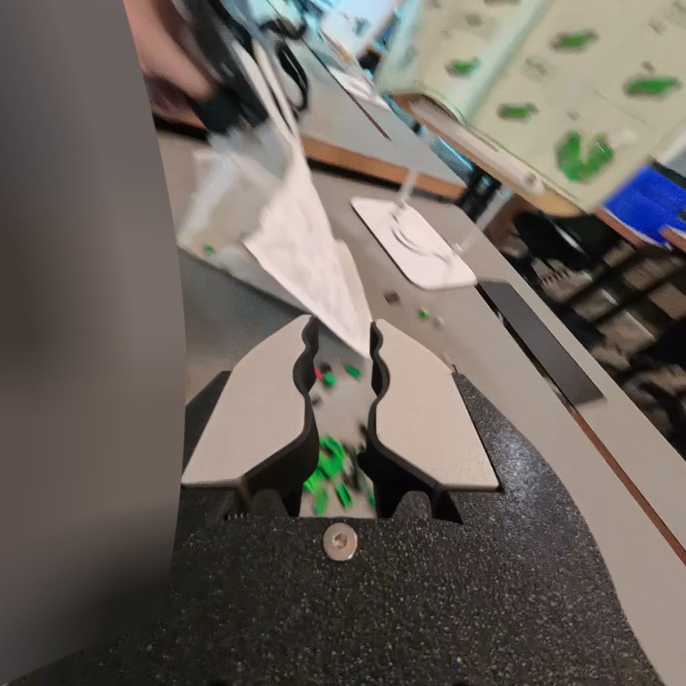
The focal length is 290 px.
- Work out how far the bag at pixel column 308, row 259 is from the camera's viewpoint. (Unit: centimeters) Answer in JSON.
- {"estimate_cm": 22.6}
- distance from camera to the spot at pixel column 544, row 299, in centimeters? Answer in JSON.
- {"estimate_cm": 187.7}
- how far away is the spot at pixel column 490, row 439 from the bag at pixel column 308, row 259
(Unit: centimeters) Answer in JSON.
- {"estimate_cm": 18.9}
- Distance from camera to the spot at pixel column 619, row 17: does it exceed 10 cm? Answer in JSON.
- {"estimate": true}
